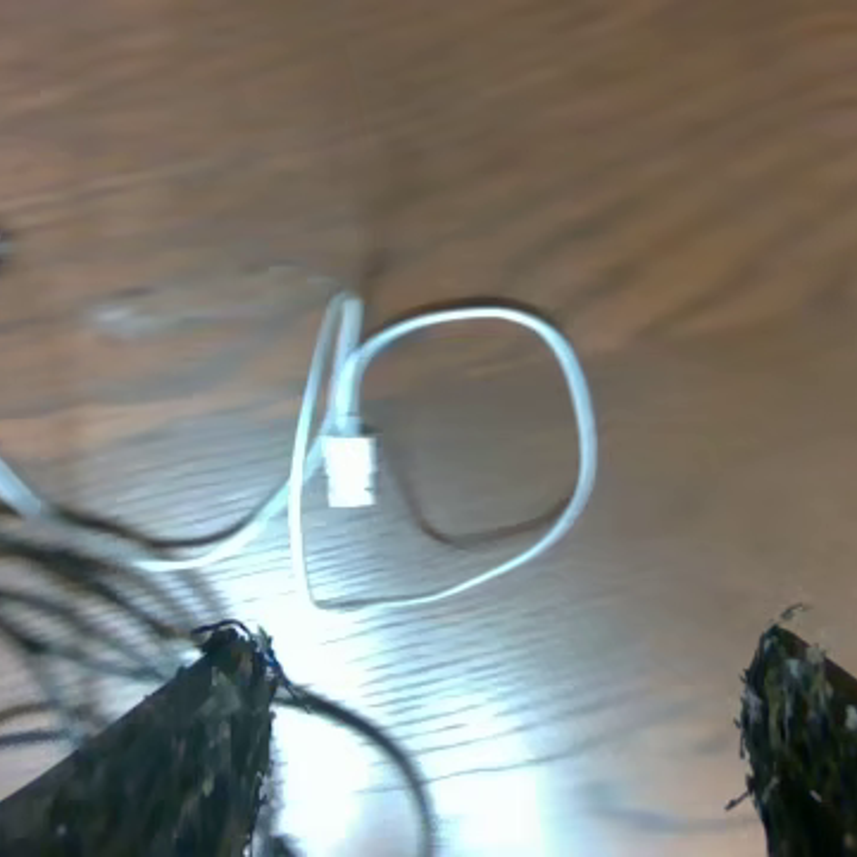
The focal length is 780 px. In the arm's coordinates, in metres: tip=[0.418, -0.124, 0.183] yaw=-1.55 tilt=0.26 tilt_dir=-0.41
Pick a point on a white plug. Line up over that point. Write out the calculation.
White plug: pixel (346, 448)
Where the gripper would land: (433, 422)
Offset right in the image ≈ -0.031 m
Offset up in the image ≈ -0.009 m
Image right, in the arm's axes = (cos(yaw), sin(yaw)) = (cos(-1.55), sin(-1.55)) = (0.021, -1.000)
Image up, in the arm's axes = (-sin(yaw), cos(yaw)) = (1.000, 0.021)
Move = offset right · image right + offset up · image up = -0.031 · (0.021, -1.000) + (-0.009) · (1.000, 0.021) = (-0.010, 0.031) m
Goal = tip + move = (0.418, -0.124) + (-0.010, 0.031) = (0.408, -0.093) m
Length of the move = √((-0.010)² + 0.031²) = 0.033 m
Lined up before the move (within 0.02 m)? 0.033 ≥ 0.02, so no
